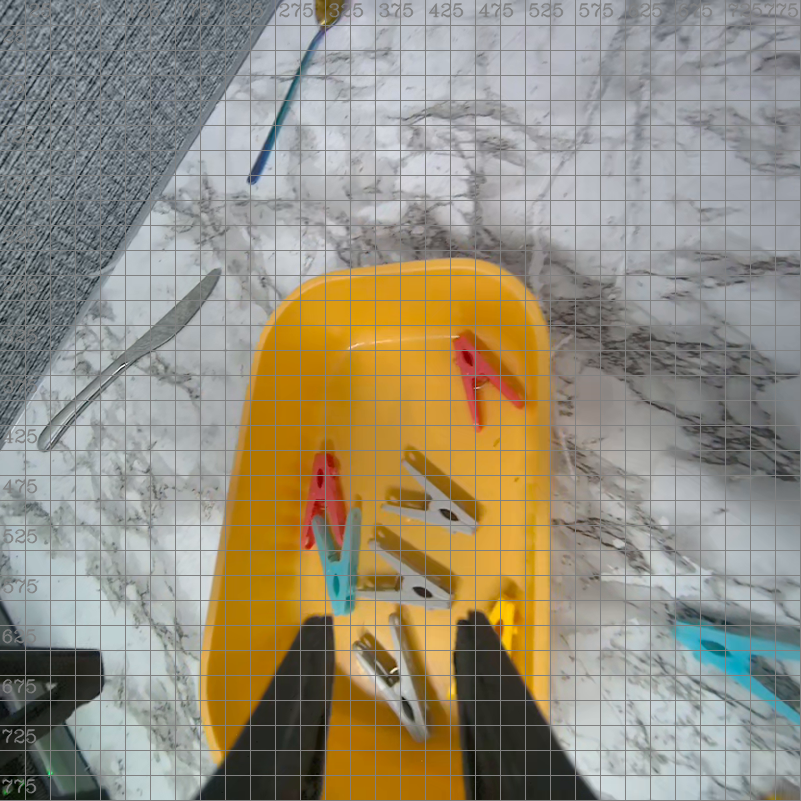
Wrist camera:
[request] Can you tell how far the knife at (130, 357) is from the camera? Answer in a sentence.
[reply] Its depth is about 0.396 m.
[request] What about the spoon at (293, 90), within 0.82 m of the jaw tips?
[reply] yes
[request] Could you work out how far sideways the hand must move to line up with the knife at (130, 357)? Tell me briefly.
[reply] Estimate: 0.235 m left.
